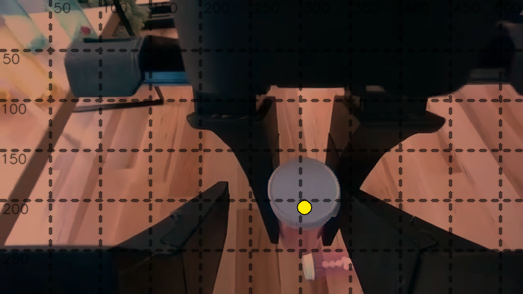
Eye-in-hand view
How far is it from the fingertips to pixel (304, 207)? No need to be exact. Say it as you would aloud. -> nineteen millimetres
